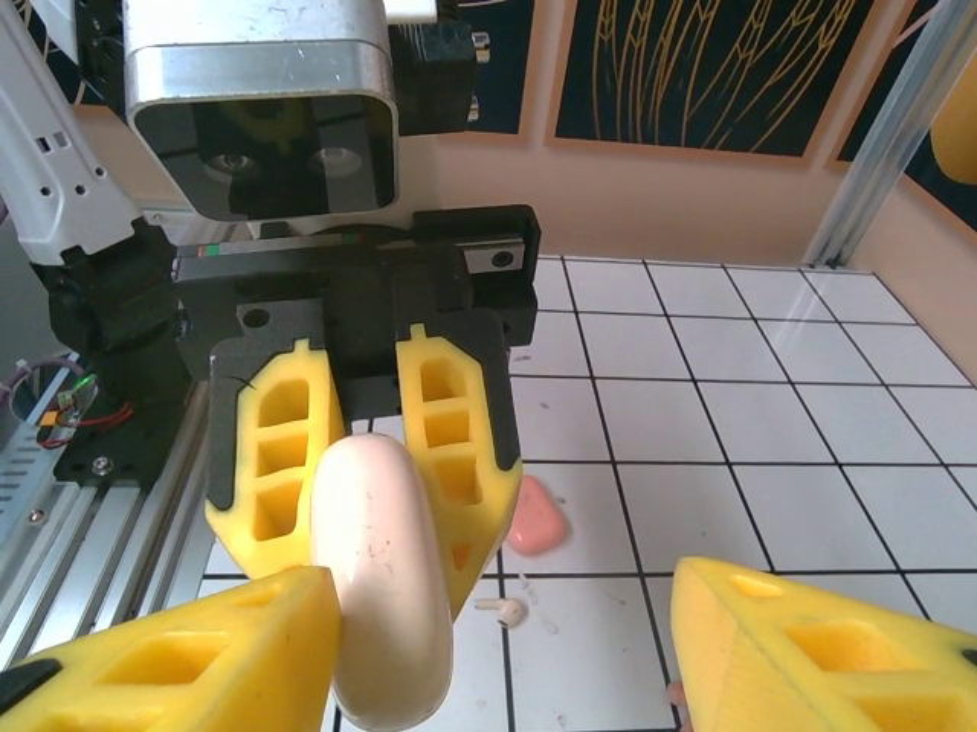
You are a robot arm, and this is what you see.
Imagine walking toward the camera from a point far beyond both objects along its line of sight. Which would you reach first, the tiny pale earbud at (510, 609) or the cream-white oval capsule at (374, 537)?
the tiny pale earbud
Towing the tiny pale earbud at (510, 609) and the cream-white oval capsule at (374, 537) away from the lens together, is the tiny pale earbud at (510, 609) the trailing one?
no
